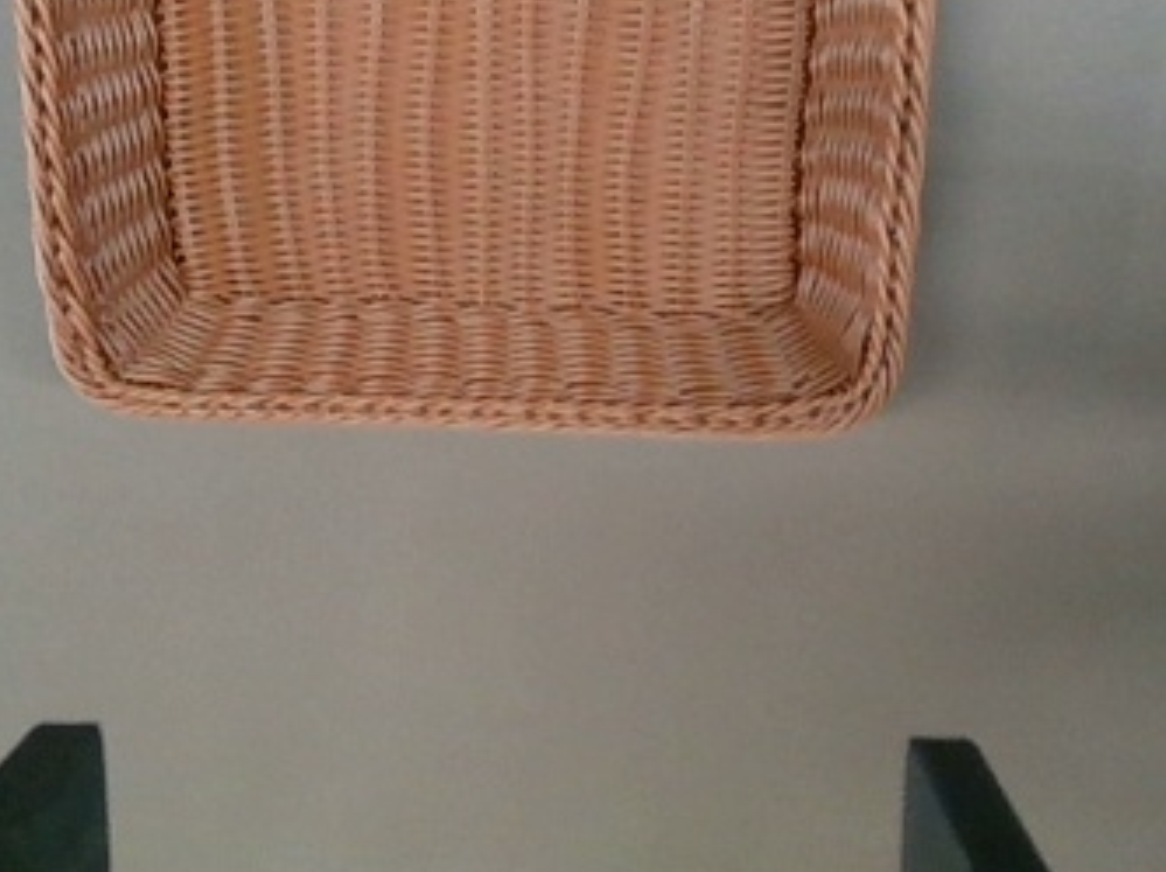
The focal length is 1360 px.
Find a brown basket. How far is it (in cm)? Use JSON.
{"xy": [460, 106], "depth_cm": 58.0}
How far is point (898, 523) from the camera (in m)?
0.635
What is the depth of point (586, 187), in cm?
58.9
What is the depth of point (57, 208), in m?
0.532
